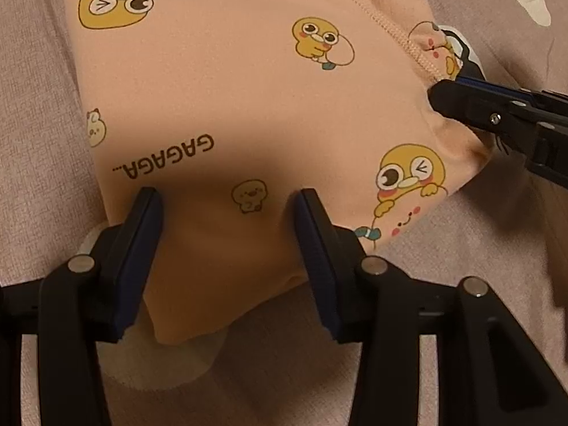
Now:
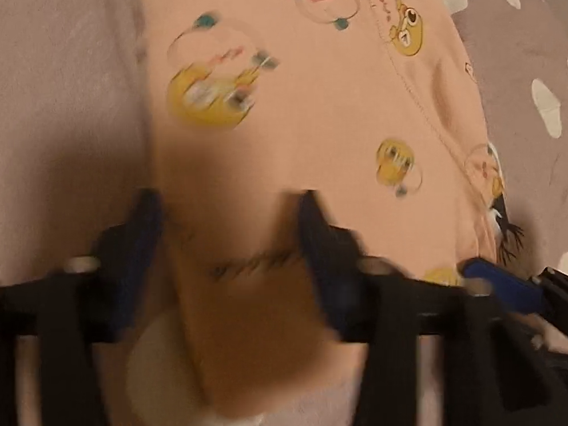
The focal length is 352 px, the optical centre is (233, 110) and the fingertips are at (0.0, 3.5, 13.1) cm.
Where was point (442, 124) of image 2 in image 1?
[374, 6]
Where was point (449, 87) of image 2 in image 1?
out of view
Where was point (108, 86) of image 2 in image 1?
[43, 40]
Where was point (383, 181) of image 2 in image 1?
[304, 54]
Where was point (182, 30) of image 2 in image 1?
out of view
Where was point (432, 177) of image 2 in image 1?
[365, 50]
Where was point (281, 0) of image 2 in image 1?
out of view
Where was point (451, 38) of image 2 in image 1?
out of view
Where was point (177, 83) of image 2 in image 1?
[83, 1]
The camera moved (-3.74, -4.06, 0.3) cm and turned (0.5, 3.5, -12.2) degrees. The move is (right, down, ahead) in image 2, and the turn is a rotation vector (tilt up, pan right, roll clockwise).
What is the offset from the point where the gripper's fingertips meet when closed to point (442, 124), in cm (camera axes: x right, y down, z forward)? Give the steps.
Match in image 1: (374, 6)
Lens distortion: too large to triangulate
Depth by eye ≈ 16.8 cm
Right of the camera ≈ 11.4 cm
Down from the camera ≈ 0.8 cm
Offset = (right, down, depth) − fingertips = (11.4, 0.8, 16.8) − (0.0, 3.5, 13.1) = (11.4, -2.7, 3.7) cm
Would the fingertips close on that exact spot? no
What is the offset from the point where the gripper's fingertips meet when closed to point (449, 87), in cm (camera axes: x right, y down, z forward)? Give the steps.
Match in image 1: out of view, so can't triangulate
Depth by eye ≈ 17.7 cm
Right of the camera ≈ 12.6 cm
Down from the camera ≈ -1.3 cm
Offset = (right, down, depth) − fingertips = (12.6, -1.3, 17.7) − (0.0, 3.5, 13.1) = (12.6, -4.8, 4.6) cm
Would the fingertips close on that exact spot? no
